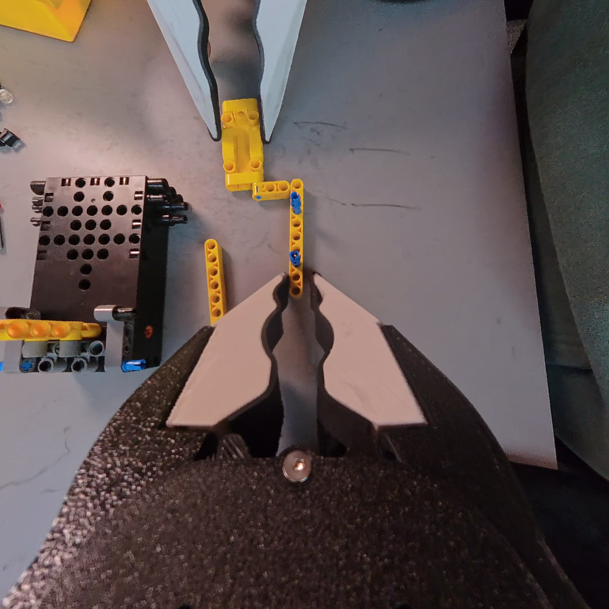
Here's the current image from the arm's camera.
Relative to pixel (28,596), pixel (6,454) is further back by 10.7 cm.
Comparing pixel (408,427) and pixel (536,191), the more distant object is pixel (536,191).
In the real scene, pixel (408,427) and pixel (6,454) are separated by 22.1 cm, point to point.
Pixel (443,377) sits 7.7 cm from the camera.
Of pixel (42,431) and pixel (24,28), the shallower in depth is pixel (42,431).
